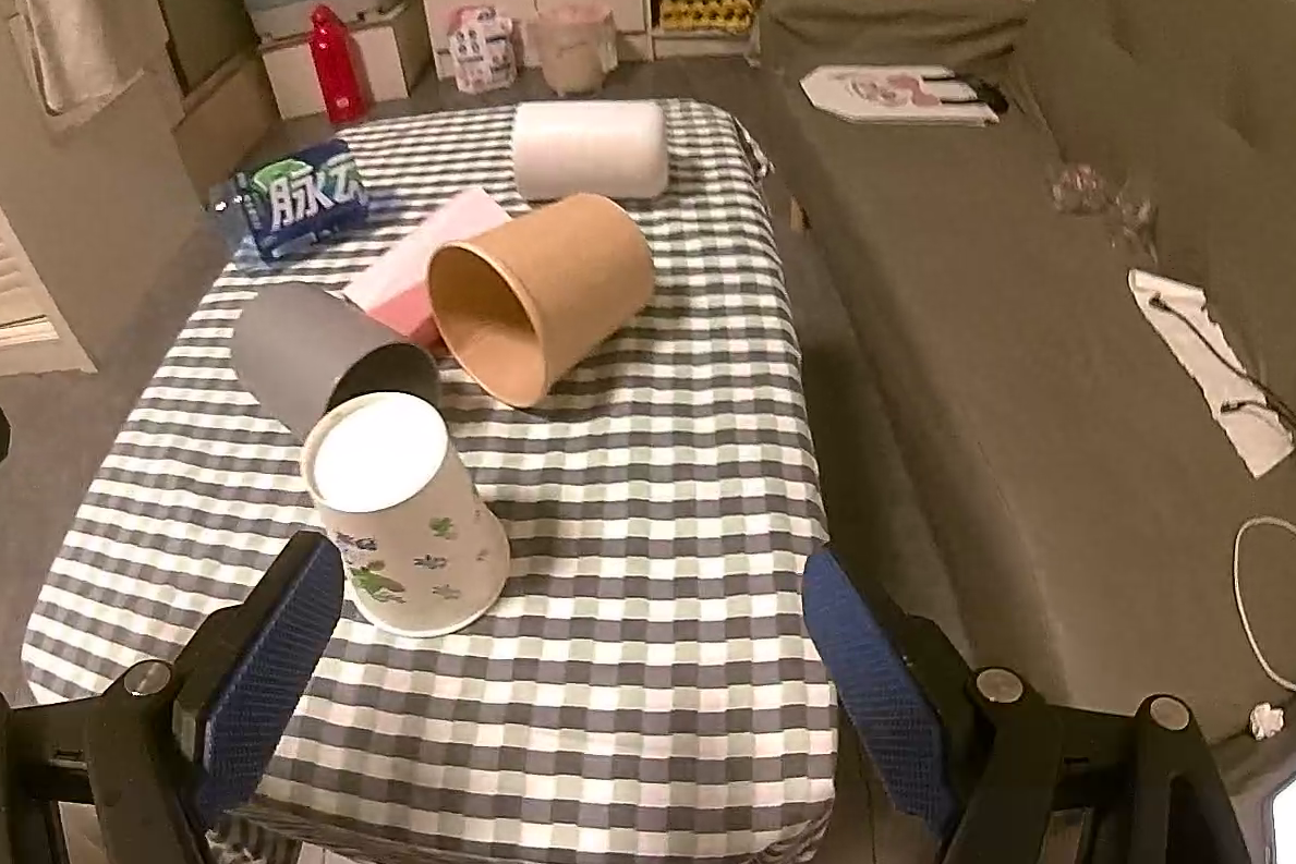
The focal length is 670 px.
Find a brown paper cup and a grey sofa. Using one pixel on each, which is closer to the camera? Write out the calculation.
Brown paper cup: at (539, 300), depth ≈ 28.5 cm
Grey sofa: at (1122, 196), depth ≈ 69.5 cm
Depths: 28.5 < 69.5
Answer: brown paper cup
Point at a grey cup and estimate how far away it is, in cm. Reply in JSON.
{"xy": [326, 360], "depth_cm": 27.5}
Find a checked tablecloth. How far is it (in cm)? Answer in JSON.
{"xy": [642, 610], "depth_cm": 25.0}
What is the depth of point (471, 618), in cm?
25.2
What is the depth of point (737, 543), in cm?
26.5
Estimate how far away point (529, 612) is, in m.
0.254
